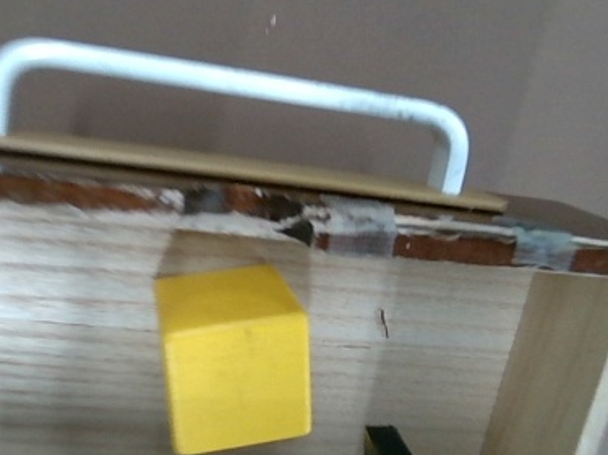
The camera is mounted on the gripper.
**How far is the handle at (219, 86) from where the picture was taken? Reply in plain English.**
It's roughly 19.4 centimeters from the lens.

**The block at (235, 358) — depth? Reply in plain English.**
That's 19.8 centimeters.

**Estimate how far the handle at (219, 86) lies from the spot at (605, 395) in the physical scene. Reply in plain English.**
Close to 18.6 centimeters.

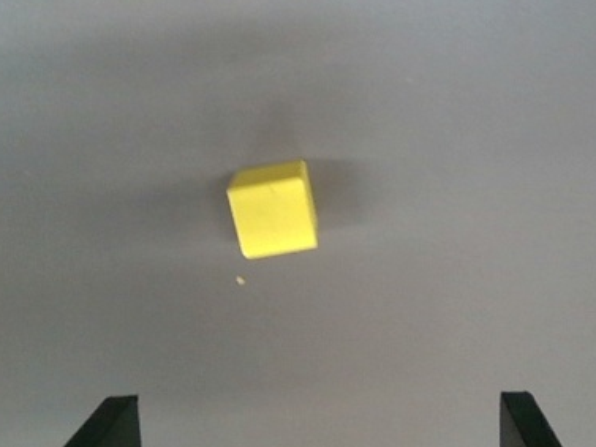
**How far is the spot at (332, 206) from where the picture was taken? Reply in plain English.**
It's roughly 45.1 centimeters from the lens.

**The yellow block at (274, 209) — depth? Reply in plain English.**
That's 40.0 centimeters.

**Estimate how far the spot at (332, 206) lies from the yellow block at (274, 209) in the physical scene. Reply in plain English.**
Close to 6.5 centimeters.

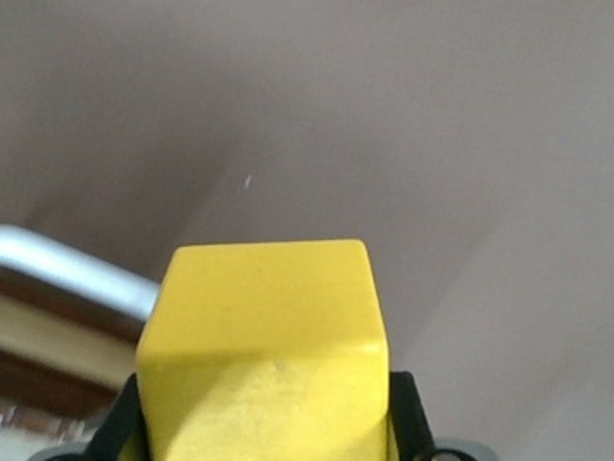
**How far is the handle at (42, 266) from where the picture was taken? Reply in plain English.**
It's roughly 23.5 centimeters from the lens.

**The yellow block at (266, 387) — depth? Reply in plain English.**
That's 13.1 centimeters.

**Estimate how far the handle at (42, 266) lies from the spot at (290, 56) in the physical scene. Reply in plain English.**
Close to 19.0 centimeters.

